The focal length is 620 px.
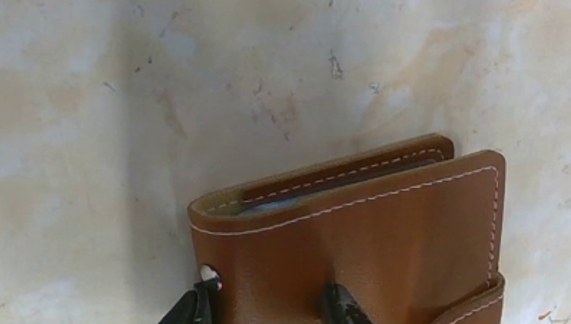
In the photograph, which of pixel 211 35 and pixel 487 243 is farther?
pixel 487 243

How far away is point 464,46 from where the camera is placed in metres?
0.16

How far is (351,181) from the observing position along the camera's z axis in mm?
151

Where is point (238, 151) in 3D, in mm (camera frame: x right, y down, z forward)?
(-11, -2, 141)

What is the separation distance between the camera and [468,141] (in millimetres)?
166

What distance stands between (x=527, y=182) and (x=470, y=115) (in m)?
0.03

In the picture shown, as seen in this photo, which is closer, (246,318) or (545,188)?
(246,318)

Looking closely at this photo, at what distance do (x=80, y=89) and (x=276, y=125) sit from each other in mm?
44

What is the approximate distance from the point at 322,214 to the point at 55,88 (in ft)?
0.20

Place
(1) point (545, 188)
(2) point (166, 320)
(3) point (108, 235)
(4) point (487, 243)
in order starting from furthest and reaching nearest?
(1) point (545, 188) > (4) point (487, 243) > (3) point (108, 235) > (2) point (166, 320)

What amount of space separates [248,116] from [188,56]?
0.02 meters

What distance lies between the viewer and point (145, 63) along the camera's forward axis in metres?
0.13

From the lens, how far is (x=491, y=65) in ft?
0.53

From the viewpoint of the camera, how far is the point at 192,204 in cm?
13.8

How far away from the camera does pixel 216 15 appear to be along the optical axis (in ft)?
0.42

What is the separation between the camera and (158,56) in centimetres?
12.7

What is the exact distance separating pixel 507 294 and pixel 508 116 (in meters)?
0.06

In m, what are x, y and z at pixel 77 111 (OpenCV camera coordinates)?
(-0.042, -0.010, 0.124)

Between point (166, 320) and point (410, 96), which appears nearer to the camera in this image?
point (166, 320)

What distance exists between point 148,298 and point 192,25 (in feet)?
0.21

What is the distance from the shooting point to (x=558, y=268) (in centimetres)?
20.0

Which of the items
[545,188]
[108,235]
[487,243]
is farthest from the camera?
[545,188]

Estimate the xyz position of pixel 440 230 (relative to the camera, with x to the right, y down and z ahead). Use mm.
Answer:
(38, 17, 153)
